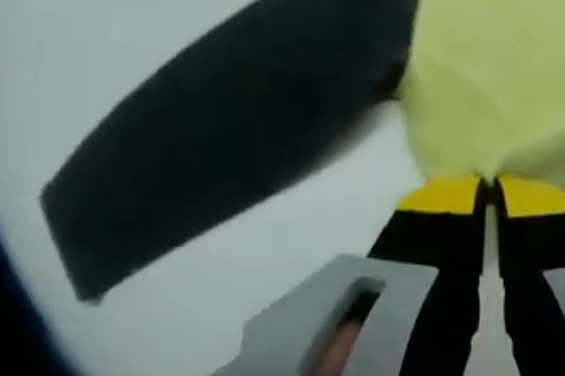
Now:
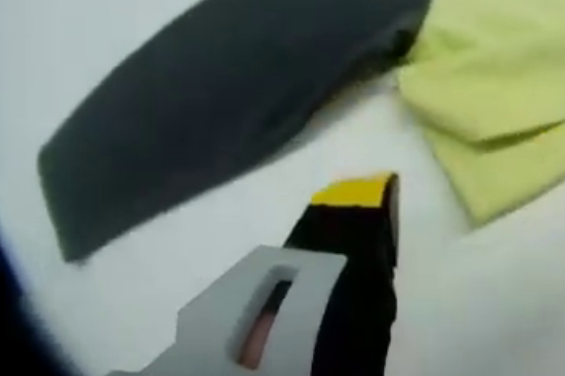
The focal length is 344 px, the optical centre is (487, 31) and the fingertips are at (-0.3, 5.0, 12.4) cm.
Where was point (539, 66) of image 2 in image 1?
[521, 90]
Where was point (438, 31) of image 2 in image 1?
[424, 63]
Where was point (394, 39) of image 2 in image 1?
[383, 73]
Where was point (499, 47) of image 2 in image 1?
[483, 75]
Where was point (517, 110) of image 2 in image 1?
[506, 132]
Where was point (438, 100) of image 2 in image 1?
[432, 127]
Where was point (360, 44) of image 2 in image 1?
[352, 79]
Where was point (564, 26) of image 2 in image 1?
[539, 51]
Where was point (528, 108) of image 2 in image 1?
[517, 129]
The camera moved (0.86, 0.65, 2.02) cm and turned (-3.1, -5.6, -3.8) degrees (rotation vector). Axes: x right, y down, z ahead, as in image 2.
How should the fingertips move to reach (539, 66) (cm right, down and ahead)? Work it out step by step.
In image 1: (521, 90)
Lens distortion: too large to triangulate
Estimated depth ≈ 20.4 cm
Right of the camera = (x - centre x) × depth / focal length = (539 - 487) × 20.4 / 344 = 3.1 cm
Down from the camera = (y - centre y) × depth / focal length = (66 - 31) × 20.4 / 344 = 2.1 cm
Offset = (right, down, depth) - fingertips = (3.1, 2.1, 20.4) - (-0.3, 5.0, 12.4) = (3.4, -2.9, 8.0) cm
Between the fingers? no
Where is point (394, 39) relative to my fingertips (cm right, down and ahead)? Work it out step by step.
In image 1: (383, 73)
Lens distortion: too large to triangulate
Estimated depth ≈ 17.5 cm
Right of the camera ≈ -4.9 cm
Down from the camera ≈ 0.4 cm
Offset = (right, down, depth) - fingertips = (-4.9, 0.4, 17.5) - (-0.3, 5.0, 12.4) = (-4.6, -4.6, 5.1) cm
Between the fingers? no
